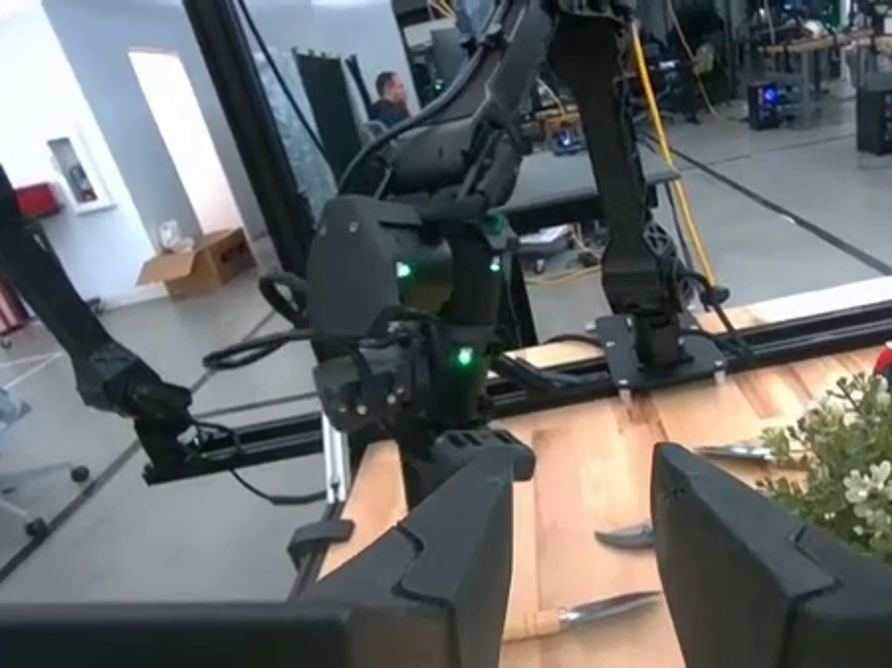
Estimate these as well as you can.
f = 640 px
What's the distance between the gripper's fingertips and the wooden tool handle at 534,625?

Something like 396 millimetres.

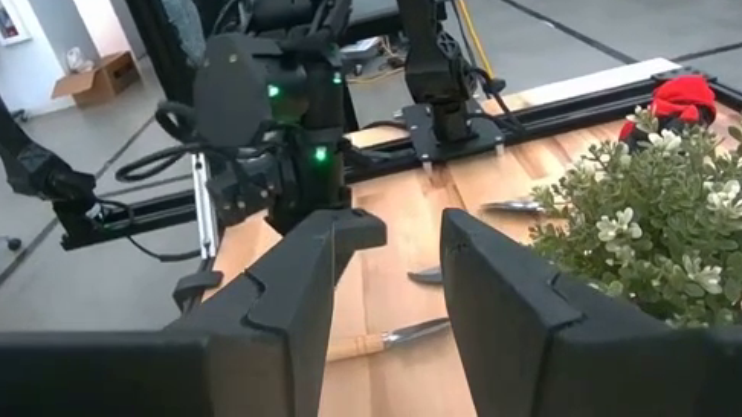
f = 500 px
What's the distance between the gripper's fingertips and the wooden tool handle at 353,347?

Something like 397 millimetres.

